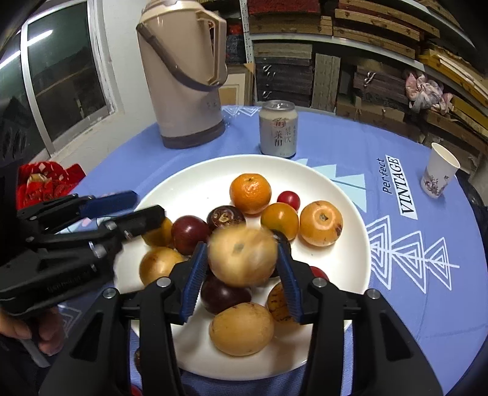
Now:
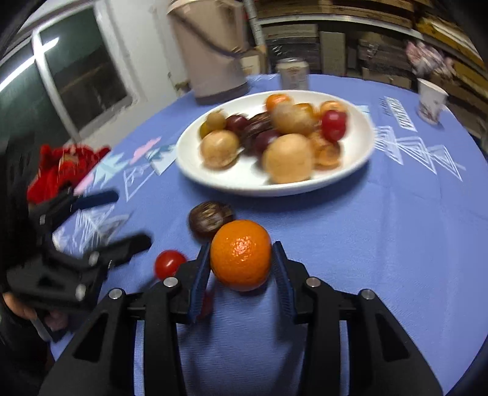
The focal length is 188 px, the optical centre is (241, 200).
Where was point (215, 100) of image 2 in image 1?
[183, 144]
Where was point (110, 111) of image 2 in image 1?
[87, 121]
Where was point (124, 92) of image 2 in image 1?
[103, 101]
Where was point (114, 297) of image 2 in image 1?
on the gripper
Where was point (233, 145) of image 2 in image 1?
hidden
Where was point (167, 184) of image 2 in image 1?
hidden
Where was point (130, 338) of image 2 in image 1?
on the gripper
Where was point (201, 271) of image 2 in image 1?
on the gripper
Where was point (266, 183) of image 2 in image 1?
hidden
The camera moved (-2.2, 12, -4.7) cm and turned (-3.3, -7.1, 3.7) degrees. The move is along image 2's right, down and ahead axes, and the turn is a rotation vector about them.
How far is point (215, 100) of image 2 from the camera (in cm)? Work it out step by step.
Same point in image 1: (183, 144)
Lens distortion: too large to triangulate
Depth: about 42.5 cm
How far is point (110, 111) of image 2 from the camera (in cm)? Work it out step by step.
Same point in image 1: (87, 121)
Lens distortion: too large to triangulate
Depth: about 100.3 cm
